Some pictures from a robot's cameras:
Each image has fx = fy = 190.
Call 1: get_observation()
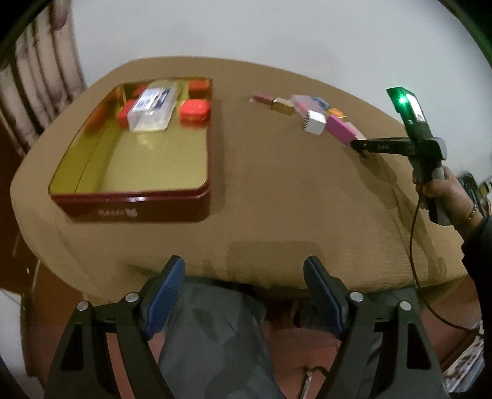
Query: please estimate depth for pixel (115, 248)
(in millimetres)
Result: 148
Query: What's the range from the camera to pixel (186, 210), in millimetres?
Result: 159
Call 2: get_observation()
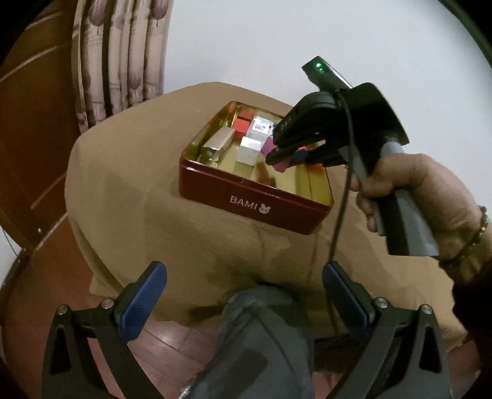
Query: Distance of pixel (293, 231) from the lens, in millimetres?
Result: 221
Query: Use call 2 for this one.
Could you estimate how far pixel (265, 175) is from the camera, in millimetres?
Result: 280
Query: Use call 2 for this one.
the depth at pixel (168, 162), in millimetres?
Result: 243
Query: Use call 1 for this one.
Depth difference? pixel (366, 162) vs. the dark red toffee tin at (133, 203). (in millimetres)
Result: 130
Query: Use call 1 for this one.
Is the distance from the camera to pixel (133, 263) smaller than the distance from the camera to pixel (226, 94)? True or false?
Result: true
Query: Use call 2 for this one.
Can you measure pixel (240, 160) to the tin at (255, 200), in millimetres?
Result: 105
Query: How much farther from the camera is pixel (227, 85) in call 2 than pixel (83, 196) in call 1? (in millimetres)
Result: 455
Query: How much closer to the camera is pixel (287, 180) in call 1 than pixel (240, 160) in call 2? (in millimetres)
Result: 66
